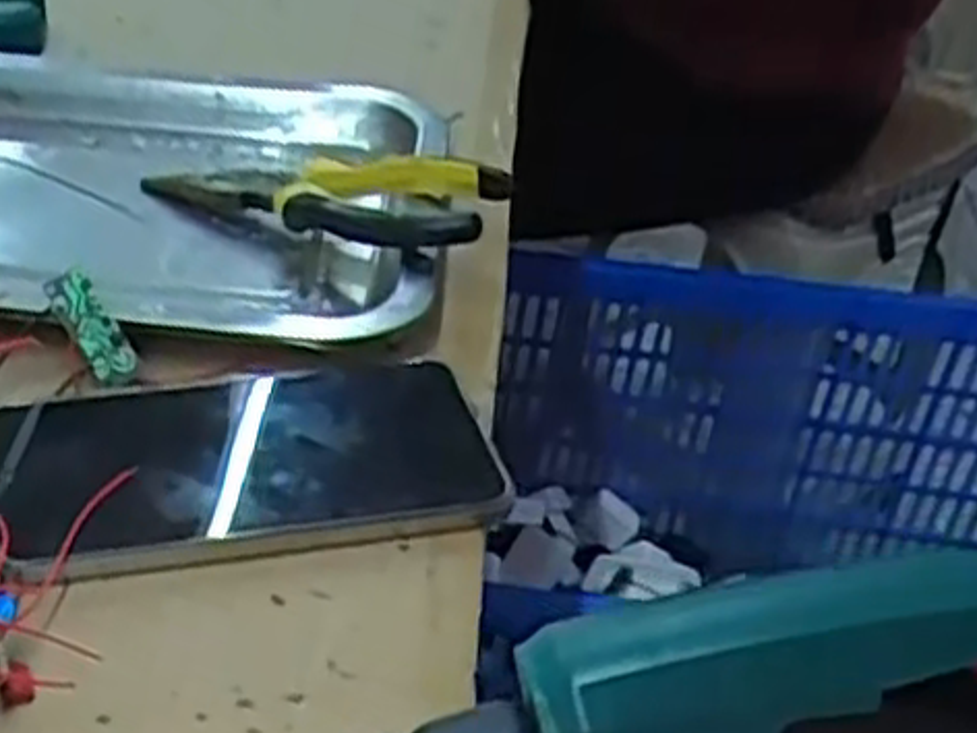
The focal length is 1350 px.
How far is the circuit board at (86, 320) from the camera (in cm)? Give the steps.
Edge pixels: (56, 277), (127, 384)
True size across the view ≈ 4.5 cm
Size in pixels = √((127 - 56)² + (384 - 277)²) = 128 px
Depth = focal length · true size / size in pixels = 1350 · 4.5 / 128 = 47.5 cm
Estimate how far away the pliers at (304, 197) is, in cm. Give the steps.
Edge pixels: (144, 192), (513, 192)
True size across the view ≈ 15.3 cm
Size in pixels = 513 - 144 = 369 px
Depth = focal length · true size / size in pixels = 1350 · 15.3 / 369 = 56.0 cm
